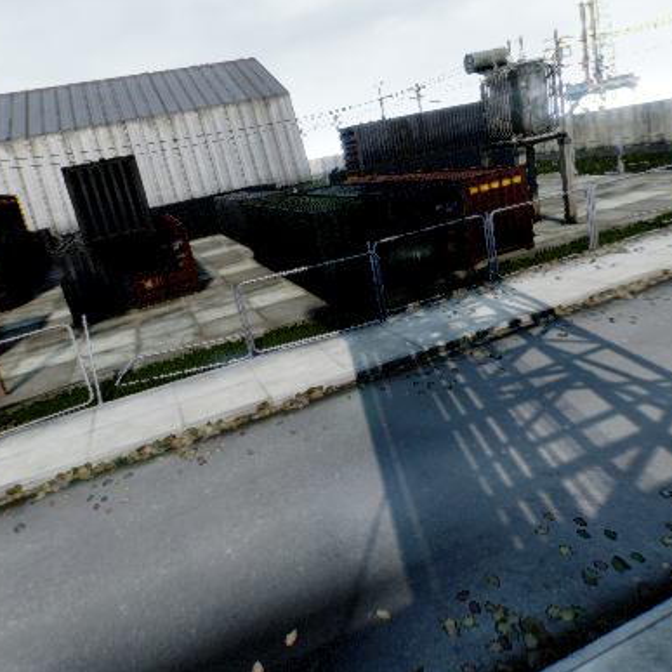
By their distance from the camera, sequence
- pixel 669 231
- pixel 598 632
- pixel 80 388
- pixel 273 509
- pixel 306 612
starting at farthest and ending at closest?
pixel 669 231 > pixel 80 388 > pixel 273 509 > pixel 306 612 > pixel 598 632

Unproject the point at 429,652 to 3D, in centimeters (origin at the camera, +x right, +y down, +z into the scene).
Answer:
(94, 316, 584)

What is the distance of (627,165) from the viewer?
3632 cm

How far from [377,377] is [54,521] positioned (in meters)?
6.68

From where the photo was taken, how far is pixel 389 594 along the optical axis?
261 inches

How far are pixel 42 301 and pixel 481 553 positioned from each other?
29.4 m

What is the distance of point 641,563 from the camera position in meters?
6.32

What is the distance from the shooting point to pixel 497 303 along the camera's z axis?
1495cm

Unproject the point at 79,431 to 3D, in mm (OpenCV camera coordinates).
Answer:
(-5625, 2043, 12338)

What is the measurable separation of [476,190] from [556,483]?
12821 mm

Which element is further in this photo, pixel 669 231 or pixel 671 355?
pixel 669 231

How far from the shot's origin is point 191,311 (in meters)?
20.9

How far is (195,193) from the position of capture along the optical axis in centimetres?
5563

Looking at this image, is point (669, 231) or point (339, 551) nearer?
point (339, 551)

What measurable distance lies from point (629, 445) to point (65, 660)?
7922 millimetres

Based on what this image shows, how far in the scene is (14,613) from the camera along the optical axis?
759 centimetres

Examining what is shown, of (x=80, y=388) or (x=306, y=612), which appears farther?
(x=80, y=388)

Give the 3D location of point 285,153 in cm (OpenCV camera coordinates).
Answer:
(-540, -1965, 5817)

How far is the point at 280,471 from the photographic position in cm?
957

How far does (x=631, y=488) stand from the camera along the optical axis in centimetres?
747

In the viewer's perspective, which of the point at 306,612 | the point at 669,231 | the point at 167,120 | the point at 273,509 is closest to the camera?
the point at 306,612

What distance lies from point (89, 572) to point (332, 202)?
15.3 metres

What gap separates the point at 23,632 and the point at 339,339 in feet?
30.2
